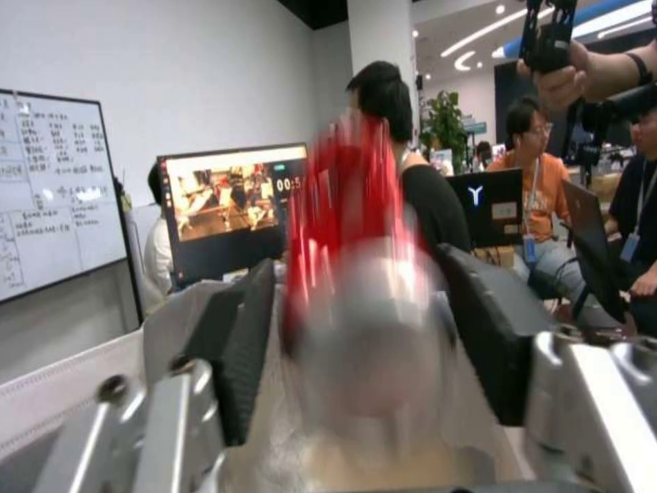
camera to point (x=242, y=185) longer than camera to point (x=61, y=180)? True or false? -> false
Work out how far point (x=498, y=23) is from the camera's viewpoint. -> 5.24 m.
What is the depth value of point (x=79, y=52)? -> Maybe 2.44 m.
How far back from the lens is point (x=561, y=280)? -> Estimated at 1.74 m.
